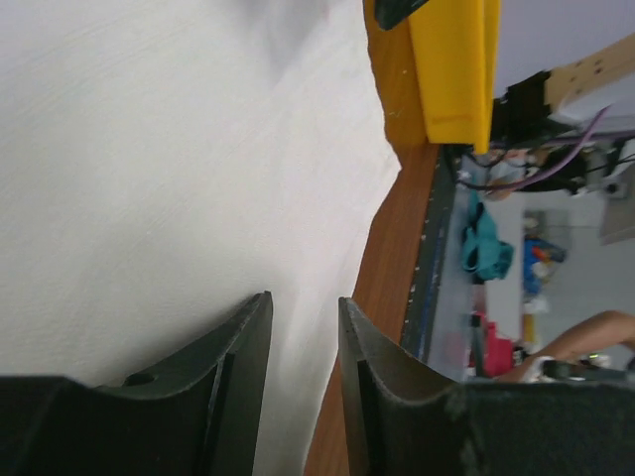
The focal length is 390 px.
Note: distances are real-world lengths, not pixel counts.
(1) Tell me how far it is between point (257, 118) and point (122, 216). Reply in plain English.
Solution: The distance is about 6.6cm.
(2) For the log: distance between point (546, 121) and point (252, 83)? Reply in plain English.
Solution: I get 48.2cm.
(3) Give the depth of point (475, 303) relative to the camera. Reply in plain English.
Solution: Maybe 89.2cm.
